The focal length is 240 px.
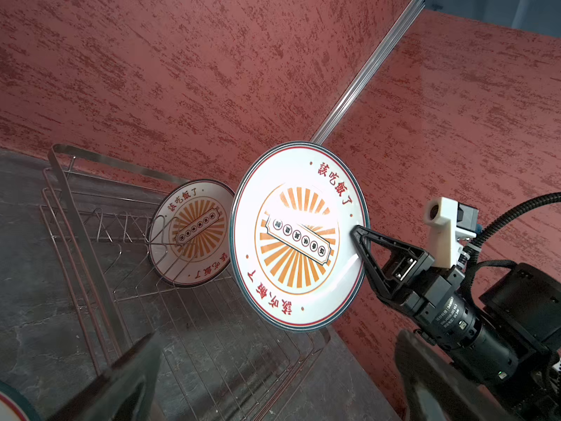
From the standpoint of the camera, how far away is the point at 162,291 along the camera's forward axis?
15.21 inches

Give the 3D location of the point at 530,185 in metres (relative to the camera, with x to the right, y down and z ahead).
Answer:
(0.620, -0.057, 0.593)

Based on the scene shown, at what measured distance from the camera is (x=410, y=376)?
0.279ft

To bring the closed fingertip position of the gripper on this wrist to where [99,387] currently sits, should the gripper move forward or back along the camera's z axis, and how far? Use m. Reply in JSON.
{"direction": "back", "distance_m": 0.028}

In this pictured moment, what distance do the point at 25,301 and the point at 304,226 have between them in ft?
1.036

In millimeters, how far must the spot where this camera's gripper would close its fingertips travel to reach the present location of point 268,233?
139

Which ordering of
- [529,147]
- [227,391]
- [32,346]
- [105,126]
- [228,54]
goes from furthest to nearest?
[529,147]
[228,54]
[105,126]
[227,391]
[32,346]

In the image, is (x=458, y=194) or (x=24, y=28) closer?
(x=24, y=28)

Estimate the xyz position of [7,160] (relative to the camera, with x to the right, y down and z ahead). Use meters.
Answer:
(-0.448, -0.076, 0.381)

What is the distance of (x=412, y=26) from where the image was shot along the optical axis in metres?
0.825

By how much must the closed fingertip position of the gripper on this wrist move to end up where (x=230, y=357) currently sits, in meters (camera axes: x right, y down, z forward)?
(-0.079, 0.172, 0.288)

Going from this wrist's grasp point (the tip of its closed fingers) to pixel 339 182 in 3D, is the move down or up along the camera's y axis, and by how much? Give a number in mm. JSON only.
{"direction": "up", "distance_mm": 81}

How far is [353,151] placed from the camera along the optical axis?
85.7cm

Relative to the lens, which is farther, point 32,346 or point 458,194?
point 458,194

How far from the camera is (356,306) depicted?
75.2 centimetres

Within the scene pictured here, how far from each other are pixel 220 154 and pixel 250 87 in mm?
195

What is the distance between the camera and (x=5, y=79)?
0.368 m

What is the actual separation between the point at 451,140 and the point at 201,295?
2.558ft

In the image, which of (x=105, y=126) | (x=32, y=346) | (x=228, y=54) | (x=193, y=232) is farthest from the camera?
(x=228, y=54)

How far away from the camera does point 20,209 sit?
33.2cm

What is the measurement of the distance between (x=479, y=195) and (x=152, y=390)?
0.812 metres

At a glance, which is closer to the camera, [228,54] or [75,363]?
[75,363]

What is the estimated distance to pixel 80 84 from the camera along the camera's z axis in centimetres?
42.2

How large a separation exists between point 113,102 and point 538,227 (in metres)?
0.986

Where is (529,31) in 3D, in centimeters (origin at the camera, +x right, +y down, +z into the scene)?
(68.2, -45.7, 65.2)

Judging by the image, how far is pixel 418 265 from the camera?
10.26 inches

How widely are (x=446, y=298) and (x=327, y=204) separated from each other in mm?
144
